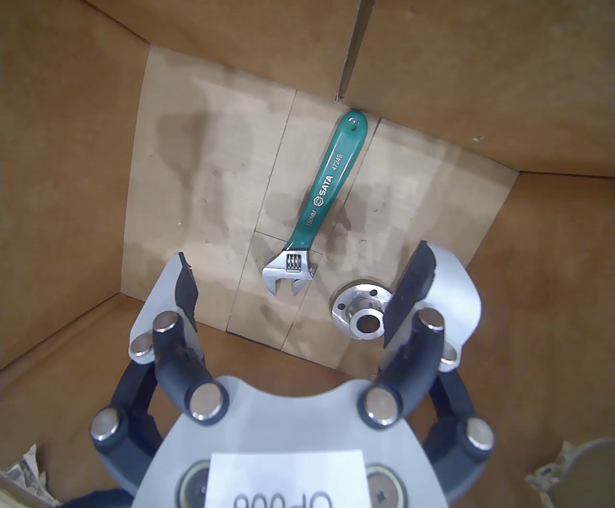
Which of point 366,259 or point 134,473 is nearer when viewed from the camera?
point 134,473

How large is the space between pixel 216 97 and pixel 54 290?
17.9 centimetres

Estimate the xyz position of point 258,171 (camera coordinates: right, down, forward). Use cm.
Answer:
(-3.1, -5.5, 17.1)

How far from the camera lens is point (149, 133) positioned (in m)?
0.17

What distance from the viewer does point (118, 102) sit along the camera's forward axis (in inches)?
6.10

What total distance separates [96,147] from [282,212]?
0.14 m

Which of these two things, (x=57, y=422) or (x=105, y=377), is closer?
(x=57, y=422)

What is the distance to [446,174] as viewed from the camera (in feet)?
0.52

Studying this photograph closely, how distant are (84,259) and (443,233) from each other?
279mm

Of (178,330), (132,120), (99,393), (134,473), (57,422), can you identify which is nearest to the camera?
(134,473)

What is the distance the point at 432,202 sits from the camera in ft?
0.54

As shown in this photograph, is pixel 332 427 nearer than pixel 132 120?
Yes

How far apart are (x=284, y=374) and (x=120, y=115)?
24.6 centimetres

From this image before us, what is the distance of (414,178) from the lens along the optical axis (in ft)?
0.53

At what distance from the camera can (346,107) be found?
15.2 centimetres

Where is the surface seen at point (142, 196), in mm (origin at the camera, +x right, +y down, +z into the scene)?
(-131, -42, 190)

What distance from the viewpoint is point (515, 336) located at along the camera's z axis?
0.12 m

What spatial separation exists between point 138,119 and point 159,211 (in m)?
0.07

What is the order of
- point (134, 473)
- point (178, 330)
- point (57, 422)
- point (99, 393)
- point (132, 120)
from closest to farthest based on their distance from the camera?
point (134, 473)
point (178, 330)
point (57, 422)
point (99, 393)
point (132, 120)

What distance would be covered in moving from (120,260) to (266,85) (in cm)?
19.7

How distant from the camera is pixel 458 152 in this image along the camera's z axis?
15.4cm

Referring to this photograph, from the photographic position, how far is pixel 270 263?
0.616ft

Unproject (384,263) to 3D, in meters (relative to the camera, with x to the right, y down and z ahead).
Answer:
(0.067, 0.014, 0.182)
